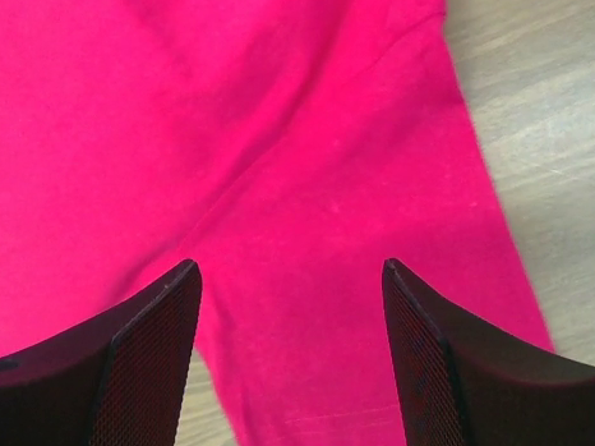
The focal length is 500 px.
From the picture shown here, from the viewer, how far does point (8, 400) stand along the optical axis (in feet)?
0.188

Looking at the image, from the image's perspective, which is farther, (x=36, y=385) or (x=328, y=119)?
(x=328, y=119)

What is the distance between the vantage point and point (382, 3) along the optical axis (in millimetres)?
230

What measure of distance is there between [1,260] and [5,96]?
0.353ft

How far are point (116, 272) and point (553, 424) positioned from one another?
285 mm

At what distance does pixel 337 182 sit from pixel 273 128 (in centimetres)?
4.3

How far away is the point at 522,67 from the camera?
21.8cm

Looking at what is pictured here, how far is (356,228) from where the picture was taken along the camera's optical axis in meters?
0.248

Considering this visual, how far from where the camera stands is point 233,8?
0.262 meters

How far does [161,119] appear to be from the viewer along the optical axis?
0.924 feet

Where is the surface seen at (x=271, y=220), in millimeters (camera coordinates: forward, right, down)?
(264, -14, -1)

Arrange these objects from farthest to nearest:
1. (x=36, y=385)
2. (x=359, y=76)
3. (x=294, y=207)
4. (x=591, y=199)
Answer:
(x=294, y=207) > (x=359, y=76) > (x=591, y=199) > (x=36, y=385)

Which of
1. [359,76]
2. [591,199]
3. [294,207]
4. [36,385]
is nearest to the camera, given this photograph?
[36,385]

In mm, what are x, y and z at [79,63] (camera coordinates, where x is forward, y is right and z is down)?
(303, -133, -97)

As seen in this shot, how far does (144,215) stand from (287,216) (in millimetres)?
88

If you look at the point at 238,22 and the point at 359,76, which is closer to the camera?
the point at 359,76

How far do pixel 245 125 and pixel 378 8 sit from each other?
0.088 meters

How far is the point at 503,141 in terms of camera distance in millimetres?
222

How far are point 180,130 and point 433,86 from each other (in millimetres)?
137

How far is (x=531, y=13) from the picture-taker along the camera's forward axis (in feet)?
0.705

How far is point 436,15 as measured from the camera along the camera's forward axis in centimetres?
21.3

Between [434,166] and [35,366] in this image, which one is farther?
[434,166]

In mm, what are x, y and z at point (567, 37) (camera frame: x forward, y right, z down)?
(211, 117, -80)
